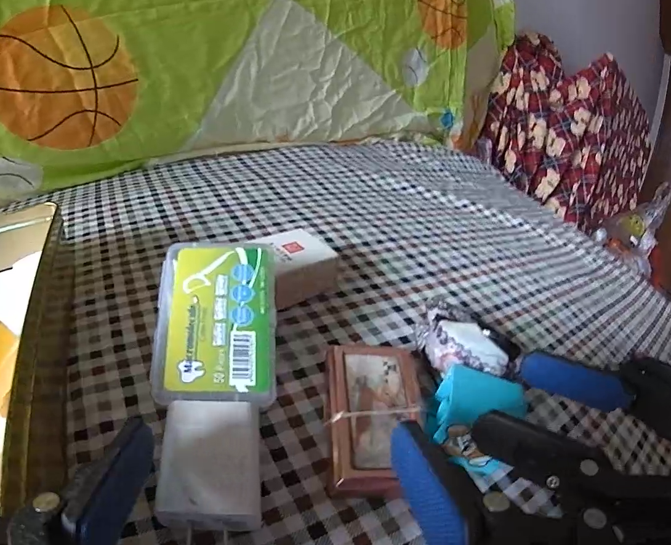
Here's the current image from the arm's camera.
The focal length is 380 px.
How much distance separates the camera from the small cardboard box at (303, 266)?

21.4 cm

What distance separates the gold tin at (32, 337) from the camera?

11.1 cm

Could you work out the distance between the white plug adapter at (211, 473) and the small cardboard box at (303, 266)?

12.9 cm

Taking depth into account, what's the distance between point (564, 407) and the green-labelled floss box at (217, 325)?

20.2 cm

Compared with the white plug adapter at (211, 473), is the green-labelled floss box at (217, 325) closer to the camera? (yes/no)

no

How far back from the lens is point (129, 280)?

21.9 cm

